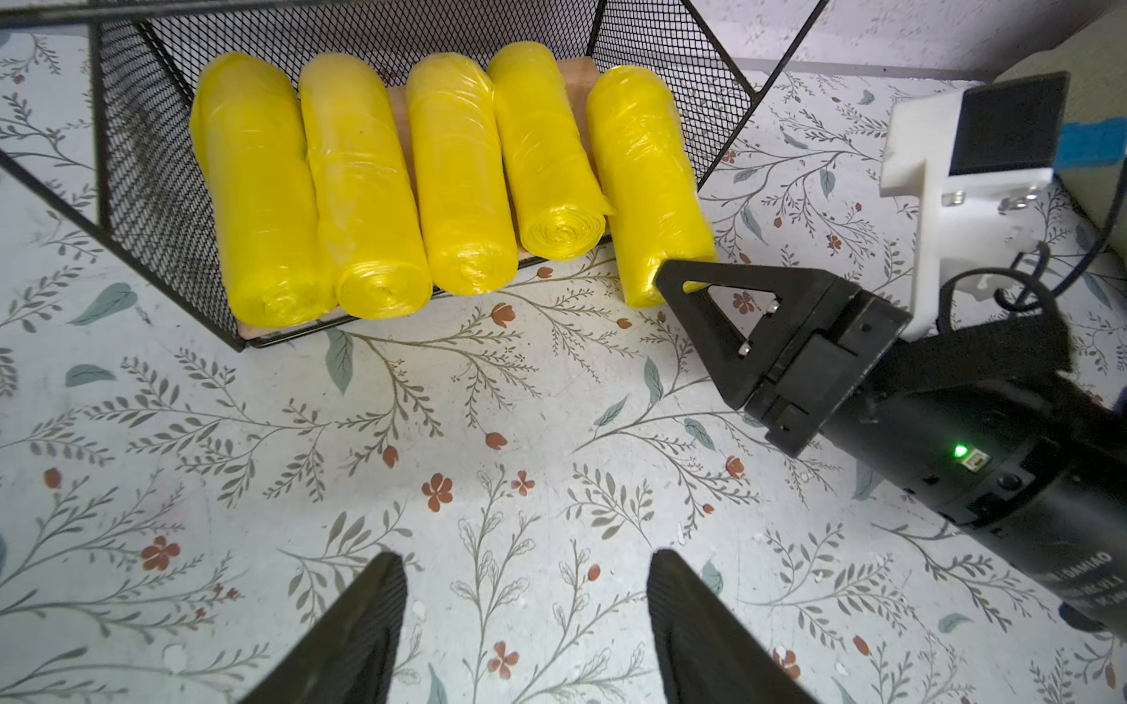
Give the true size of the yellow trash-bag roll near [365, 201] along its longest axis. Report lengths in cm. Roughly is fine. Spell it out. fifteen centimetres
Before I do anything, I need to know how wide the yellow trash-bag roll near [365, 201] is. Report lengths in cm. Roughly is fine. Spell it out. four centimetres
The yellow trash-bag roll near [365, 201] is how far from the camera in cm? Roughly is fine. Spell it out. eighteen centimetres
